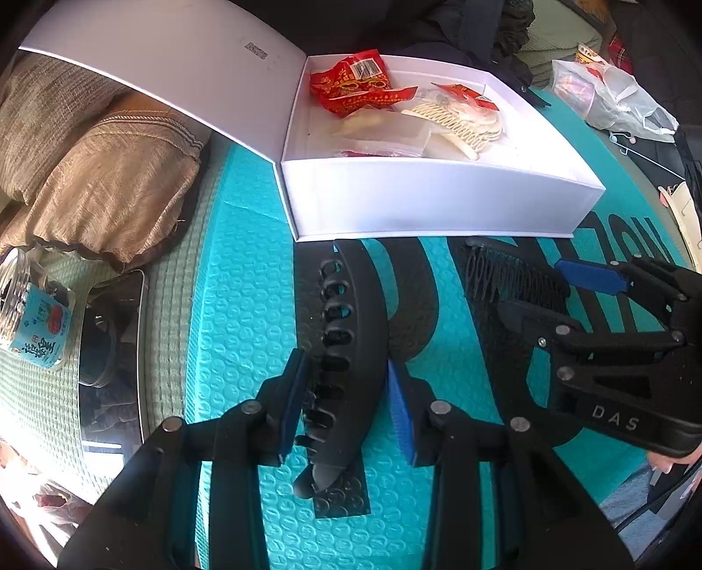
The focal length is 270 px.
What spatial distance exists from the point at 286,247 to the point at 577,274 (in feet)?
0.652

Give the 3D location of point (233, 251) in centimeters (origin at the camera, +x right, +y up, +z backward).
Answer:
(-7.2, 2.1, -16.0)

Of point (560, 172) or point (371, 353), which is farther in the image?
point (560, 172)

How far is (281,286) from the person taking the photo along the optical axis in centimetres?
14.9

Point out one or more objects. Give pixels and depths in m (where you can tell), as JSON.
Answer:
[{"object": "small jar", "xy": [32, 324]}, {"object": "phone", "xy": [112, 350]}, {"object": "teal bubble mailer", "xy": [246, 307], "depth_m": 0.142}, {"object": "plastic bag", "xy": [610, 101]}]

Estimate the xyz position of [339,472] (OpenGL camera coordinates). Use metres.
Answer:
(-0.003, -0.077, -0.091)

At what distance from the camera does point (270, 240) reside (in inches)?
6.52

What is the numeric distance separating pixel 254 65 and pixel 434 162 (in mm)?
134

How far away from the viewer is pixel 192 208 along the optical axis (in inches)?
7.43

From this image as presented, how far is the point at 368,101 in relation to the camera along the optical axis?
8.52 inches

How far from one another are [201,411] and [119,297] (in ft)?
0.361

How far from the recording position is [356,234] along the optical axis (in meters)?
0.164

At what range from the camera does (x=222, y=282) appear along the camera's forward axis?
149mm

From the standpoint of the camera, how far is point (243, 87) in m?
0.112

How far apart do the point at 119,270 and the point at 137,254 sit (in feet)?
0.068

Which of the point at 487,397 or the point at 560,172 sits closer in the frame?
the point at 487,397

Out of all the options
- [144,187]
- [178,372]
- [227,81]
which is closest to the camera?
[227,81]

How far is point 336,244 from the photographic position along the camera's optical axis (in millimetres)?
141
